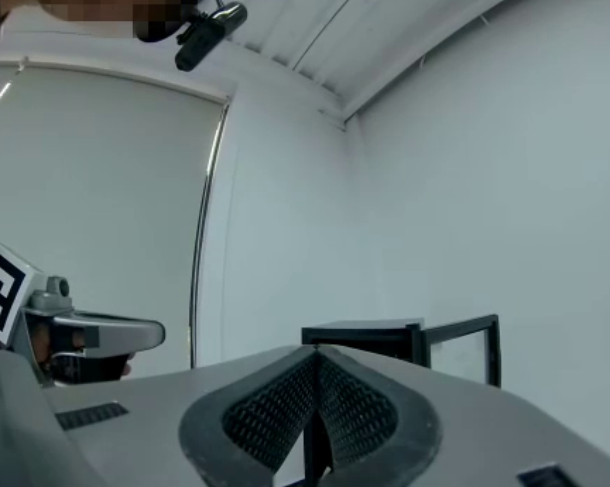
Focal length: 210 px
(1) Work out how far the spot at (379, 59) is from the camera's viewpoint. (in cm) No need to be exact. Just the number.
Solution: 132
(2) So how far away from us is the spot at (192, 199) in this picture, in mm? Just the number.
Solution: 1192
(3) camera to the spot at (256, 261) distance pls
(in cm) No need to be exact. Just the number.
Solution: 110
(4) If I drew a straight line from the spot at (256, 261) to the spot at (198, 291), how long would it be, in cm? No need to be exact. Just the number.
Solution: 34
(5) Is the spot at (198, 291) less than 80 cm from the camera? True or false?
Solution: False
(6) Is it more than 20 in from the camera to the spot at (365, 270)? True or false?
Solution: True
